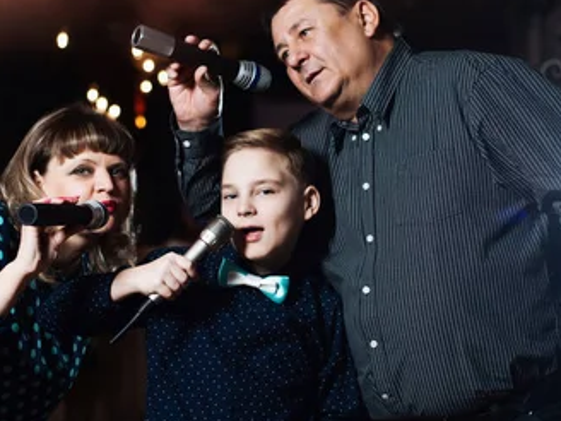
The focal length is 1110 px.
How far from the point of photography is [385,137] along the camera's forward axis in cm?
189

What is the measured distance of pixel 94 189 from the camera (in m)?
1.91

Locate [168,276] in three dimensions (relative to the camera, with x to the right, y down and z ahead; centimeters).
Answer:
(-17, 10, 165)

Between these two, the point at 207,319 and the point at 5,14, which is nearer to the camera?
the point at 207,319

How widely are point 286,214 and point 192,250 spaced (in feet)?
0.75

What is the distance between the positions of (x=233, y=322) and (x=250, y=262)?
0.12 m

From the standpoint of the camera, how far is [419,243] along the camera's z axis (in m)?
1.82

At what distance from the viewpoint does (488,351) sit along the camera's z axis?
179cm

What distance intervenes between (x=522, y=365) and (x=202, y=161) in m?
0.64

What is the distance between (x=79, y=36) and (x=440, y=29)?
9.06 ft

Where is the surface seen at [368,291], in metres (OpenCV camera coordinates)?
(0.15, 0.13, 1.83)

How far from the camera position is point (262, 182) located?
1.84 metres

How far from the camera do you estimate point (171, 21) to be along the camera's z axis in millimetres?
8068

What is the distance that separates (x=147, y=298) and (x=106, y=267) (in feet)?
1.11

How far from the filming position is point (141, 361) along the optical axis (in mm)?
5971

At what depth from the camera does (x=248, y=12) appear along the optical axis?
8.01 m

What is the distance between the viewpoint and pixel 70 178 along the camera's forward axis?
6.37ft

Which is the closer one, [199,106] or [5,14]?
[199,106]

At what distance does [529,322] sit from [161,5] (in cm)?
625

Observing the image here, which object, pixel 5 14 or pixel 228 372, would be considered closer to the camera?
pixel 228 372

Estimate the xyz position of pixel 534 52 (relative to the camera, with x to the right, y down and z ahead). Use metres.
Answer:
(1.55, -0.97, 6.87)
